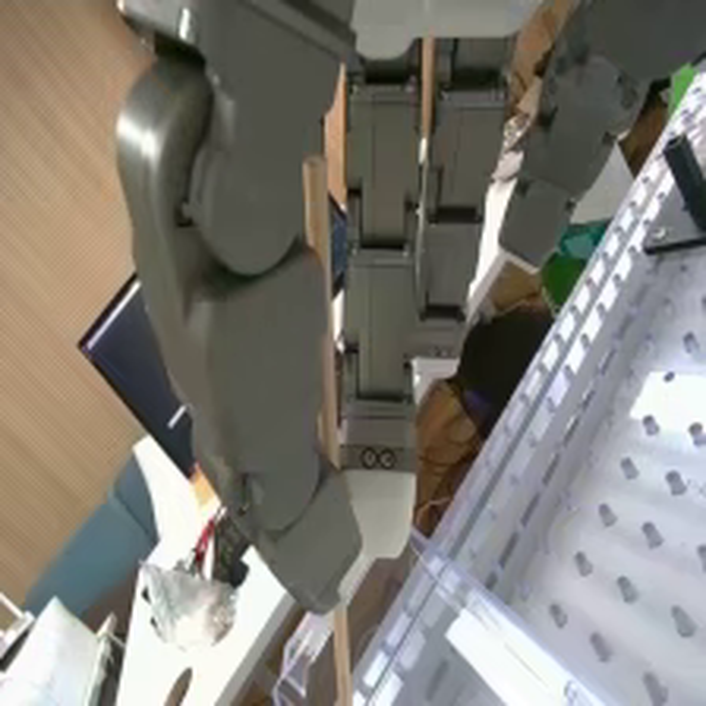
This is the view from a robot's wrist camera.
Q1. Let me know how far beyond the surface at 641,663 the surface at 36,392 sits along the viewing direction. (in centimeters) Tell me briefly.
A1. 200.6 cm farther.

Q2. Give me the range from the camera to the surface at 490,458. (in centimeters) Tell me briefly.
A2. Approximately 32.7 cm.

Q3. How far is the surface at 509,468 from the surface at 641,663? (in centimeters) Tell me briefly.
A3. Best guess: 13.1 cm.

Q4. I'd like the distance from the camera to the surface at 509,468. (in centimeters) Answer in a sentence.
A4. Its depth is about 31.0 cm.

